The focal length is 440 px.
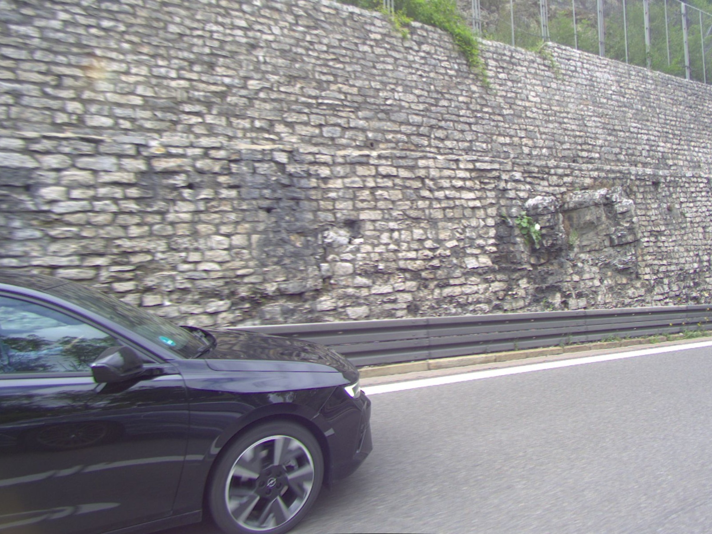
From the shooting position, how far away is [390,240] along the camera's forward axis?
7555mm

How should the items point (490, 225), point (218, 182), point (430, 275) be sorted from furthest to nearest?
point (490, 225)
point (430, 275)
point (218, 182)

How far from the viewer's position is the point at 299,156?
23.2ft

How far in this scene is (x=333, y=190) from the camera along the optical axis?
7.26 meters

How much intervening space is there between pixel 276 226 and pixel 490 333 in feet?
13.2

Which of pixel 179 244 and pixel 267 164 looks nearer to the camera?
pixel 179 244

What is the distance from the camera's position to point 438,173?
844 centimetres

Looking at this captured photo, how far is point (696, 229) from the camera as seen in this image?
1269cm

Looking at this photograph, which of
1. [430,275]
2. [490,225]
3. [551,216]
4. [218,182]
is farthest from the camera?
[551,216]

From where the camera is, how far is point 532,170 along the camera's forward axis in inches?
381

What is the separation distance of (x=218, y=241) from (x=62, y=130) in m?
2.56

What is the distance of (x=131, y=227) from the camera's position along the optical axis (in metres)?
5.82

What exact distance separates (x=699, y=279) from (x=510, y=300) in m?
7.89

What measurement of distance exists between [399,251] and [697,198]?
11.5m

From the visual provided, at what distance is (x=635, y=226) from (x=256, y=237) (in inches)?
387

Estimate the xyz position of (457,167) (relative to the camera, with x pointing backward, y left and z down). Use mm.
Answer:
(-8648, -2040, -1900)

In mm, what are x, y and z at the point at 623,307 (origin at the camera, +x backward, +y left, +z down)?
(-9427, -5985, 863)

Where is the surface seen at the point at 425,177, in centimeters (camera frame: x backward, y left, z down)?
(-827, -133, -164)

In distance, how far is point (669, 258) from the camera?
38.6 ft

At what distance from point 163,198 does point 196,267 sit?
97 cm

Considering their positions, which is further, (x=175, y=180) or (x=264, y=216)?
(x=264, y=216)

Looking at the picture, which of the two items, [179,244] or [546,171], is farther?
[546,171]

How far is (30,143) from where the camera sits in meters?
5.55
